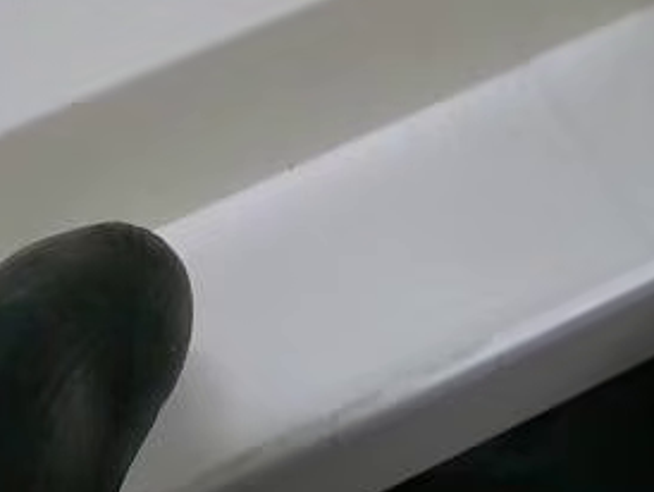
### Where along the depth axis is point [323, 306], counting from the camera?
5.0 in or so.

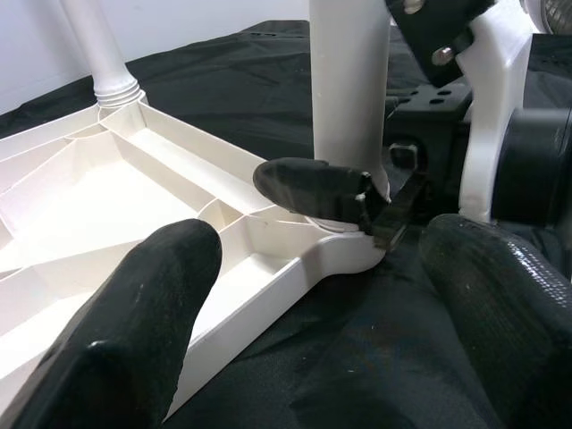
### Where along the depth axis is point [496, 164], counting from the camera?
4.9 in or so.

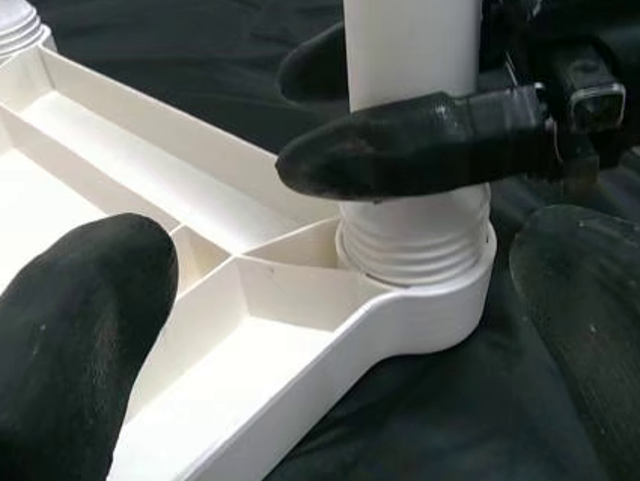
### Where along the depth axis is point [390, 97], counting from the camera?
6.6 in or so.

